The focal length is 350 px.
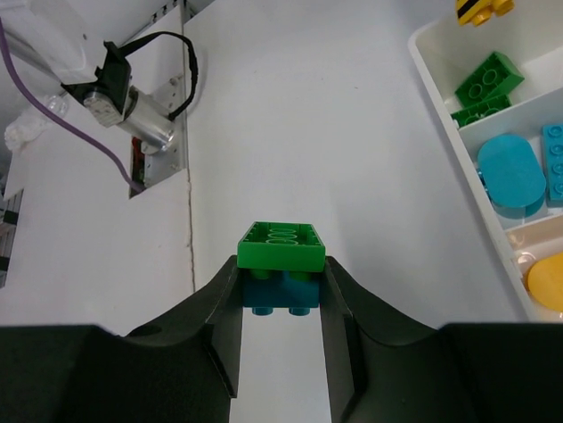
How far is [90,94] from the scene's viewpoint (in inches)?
18.11

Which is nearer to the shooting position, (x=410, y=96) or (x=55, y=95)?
(x=410, y=96)

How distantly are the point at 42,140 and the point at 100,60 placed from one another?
0.55 meters

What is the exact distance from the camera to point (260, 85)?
0.51 metres

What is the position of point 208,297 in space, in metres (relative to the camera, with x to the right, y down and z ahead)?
(-0.021, 0.024, 0.099)

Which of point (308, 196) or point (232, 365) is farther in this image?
point (308, 196)

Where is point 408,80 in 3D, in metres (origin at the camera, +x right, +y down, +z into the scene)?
(0.141, -0.145, 0.384)

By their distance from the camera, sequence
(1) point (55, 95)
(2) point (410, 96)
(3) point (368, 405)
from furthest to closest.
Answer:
(1) point (55, 95), (2) point (410, 96), (3) point (368, 405)

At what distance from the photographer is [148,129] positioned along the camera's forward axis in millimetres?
543

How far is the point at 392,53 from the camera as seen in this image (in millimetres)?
407

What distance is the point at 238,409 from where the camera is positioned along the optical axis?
1.202 feet

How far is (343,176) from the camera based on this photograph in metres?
0.39

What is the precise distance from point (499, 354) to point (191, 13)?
84.9 cm

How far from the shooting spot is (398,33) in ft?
1.35

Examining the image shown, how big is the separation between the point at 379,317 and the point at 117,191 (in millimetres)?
617

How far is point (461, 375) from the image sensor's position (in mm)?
37

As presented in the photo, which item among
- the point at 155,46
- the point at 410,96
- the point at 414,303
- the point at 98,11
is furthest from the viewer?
the point at 98,11

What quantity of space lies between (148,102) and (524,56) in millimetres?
480

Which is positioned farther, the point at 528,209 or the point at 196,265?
the point at 196,265

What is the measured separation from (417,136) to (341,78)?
0.441 ft

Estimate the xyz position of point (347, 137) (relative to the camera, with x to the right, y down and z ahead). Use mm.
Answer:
(76, -84, 402)

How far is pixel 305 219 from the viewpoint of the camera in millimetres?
397

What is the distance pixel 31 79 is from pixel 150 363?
3.478ft
